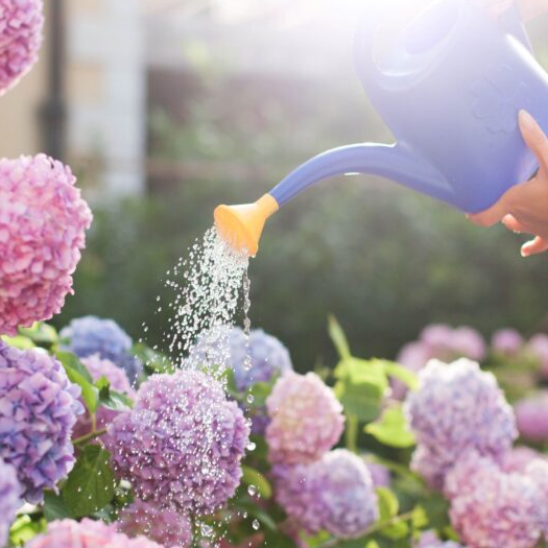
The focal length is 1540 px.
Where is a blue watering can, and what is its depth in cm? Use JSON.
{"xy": [435, 116], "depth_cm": 158.8}
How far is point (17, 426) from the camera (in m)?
1.352
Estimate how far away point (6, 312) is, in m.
1.357
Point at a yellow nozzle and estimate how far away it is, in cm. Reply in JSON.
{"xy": [244, 221], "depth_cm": 150.8}
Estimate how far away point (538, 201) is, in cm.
158.2
